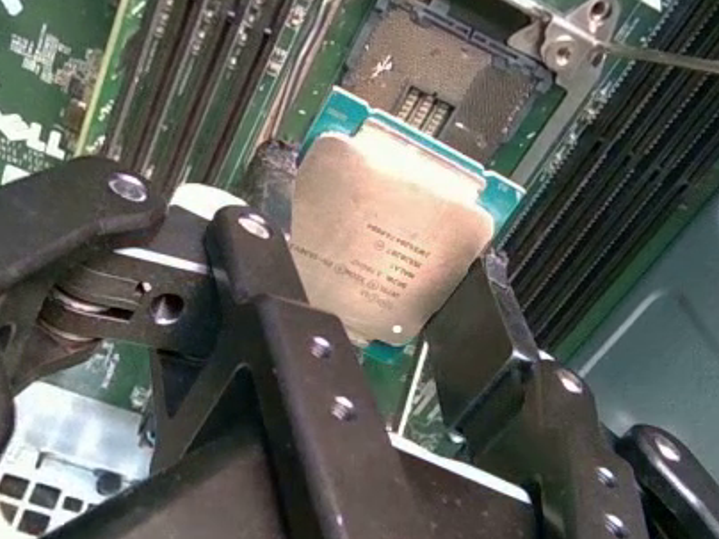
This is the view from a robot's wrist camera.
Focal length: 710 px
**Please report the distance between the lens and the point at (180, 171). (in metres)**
0.199 metres or so.

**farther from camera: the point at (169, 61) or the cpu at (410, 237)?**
That would be the point at (169, 61).

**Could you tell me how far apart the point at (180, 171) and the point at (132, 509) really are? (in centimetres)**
Close to 15.0 centimetres.

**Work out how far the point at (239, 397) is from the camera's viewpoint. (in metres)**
The camera is 0.087 metres from the point at (239, 397).

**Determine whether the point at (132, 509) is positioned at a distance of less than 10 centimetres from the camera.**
Yes

